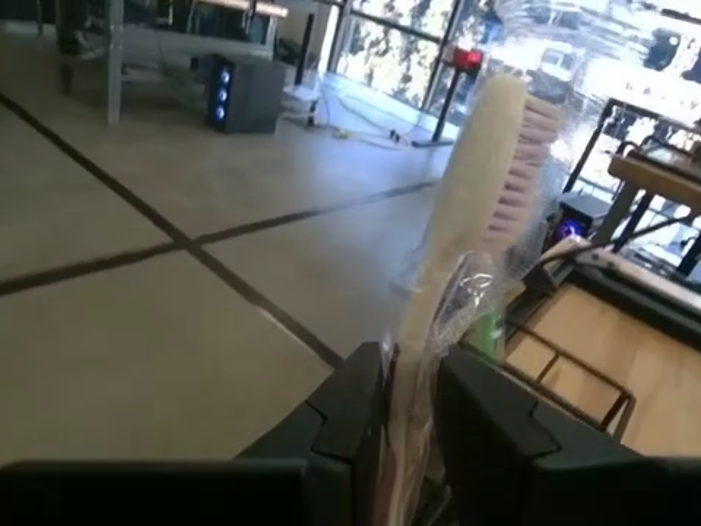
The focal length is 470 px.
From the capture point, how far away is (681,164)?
169.4 cm

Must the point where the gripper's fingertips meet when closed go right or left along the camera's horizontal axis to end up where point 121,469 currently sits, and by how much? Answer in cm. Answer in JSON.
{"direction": "left", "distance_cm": 3.1}

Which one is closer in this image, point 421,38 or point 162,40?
point 162,40

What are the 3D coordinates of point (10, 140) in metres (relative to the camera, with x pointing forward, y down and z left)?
(2.353, -0.596, 1.658)

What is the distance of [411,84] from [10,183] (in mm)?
3540

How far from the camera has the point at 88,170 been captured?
229.4cm

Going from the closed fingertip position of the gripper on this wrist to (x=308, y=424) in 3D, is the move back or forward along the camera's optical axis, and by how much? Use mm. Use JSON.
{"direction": "back", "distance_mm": 43}

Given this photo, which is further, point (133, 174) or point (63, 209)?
point (133, 174)

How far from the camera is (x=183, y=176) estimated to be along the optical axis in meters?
2.497

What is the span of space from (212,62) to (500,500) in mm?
3442

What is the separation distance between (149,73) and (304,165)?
1264 millimetres

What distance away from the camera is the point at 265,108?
3288 millimetres

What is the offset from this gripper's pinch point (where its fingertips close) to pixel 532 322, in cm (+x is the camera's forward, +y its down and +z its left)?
(33.3, 3.6, -15.9)

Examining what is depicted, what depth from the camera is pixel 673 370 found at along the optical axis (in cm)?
43.2

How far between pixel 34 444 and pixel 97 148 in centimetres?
185.6

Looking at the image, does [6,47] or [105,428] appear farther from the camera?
[6,47]

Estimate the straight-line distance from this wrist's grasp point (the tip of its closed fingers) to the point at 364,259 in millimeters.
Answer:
2127

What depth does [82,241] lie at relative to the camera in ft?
5.916

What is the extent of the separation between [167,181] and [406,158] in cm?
203.1

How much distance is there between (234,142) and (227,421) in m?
2.243

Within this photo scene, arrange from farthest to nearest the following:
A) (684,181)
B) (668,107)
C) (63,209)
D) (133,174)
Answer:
(668,107) → (133,174) → (63,209) → (684,181)

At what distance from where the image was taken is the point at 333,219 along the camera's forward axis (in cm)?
251.5

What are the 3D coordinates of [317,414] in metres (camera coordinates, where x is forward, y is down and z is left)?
(0.069, 0.022, 0.005)

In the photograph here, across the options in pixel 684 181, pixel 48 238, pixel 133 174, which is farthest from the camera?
pixel 133 174

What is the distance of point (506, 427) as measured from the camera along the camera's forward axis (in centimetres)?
6.5

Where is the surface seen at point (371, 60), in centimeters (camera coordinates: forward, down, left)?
(475.3, -203.0, -21.6)

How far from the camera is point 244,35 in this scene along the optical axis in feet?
10.952
